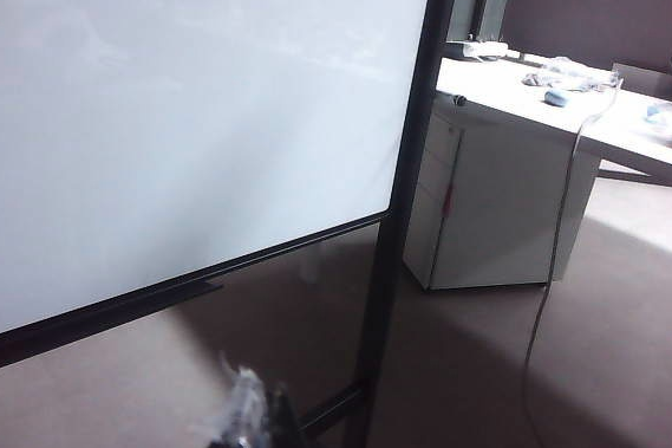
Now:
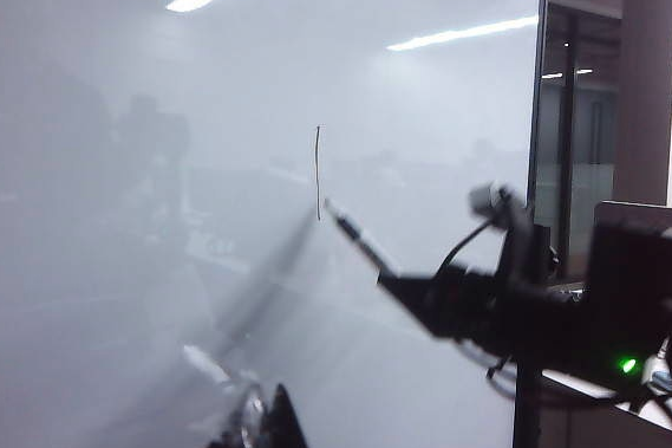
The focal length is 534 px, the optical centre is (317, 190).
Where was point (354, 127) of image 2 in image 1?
out of view
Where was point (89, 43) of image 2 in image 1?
out of view
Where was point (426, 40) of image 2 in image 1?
out of view
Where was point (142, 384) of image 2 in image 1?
out of view
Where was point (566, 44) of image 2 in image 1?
out of view
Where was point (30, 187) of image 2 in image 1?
out of view
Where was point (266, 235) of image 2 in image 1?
out of view
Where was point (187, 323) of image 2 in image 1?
out of view
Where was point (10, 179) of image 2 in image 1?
out of view
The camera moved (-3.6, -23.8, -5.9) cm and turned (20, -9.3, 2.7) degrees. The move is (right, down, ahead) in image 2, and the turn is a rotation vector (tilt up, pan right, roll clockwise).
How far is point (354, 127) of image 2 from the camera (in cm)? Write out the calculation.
Match in image 1: out of view, so can't triangulate
Depth ~ 58.4 cm
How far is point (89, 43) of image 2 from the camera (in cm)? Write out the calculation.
Match in image 1: out of view, so can't triangulate
Depth ~ 42.6 cm
